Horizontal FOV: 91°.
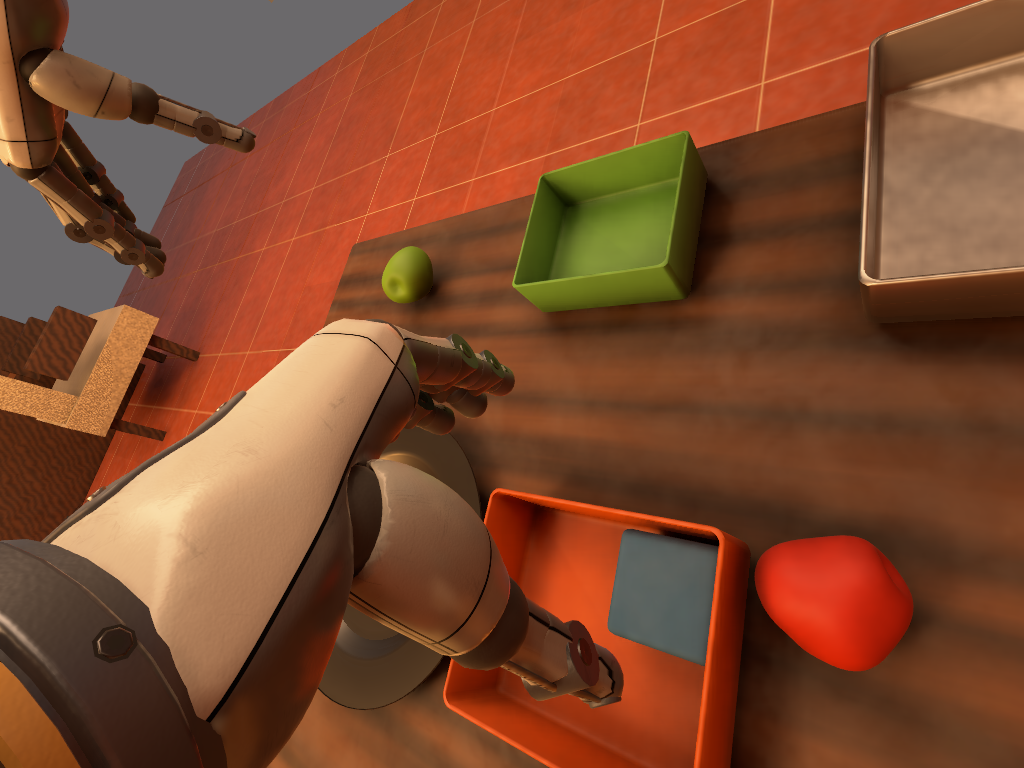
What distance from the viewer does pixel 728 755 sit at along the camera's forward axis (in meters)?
0.27

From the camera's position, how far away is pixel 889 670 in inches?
9.80

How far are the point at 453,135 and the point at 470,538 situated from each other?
2471 millimetres

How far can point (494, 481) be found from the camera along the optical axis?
0.44 m

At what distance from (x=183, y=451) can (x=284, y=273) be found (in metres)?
3.09

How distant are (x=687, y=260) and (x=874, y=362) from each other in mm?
141

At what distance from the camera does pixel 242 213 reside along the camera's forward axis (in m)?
3.69

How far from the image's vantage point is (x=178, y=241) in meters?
4.50

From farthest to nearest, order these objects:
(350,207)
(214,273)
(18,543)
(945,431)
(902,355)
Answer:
(214,273), (350,207), (902,355), (945,431), (18,543)

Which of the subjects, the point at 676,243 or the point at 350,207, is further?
the point at 350,207

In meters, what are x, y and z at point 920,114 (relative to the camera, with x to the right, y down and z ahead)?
(0.267, -0.176, 0.330)

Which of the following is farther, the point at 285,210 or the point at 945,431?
the point at 285,210

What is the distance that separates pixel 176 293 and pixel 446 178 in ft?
9.71

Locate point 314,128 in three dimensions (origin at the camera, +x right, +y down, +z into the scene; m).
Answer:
(-1.341, -1.735, 3.425)

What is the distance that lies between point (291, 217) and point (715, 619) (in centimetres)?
338.7

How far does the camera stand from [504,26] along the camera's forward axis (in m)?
2.36

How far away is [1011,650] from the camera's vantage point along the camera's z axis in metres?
0.23

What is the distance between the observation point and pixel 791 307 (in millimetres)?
340

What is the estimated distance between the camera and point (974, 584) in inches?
9.53

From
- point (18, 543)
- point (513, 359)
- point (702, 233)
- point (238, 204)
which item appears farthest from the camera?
point (238, 204)

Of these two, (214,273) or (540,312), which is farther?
(214,273)

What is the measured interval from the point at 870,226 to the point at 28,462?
4516 mm

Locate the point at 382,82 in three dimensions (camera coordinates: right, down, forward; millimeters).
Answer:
(-770, -1792, 2998)
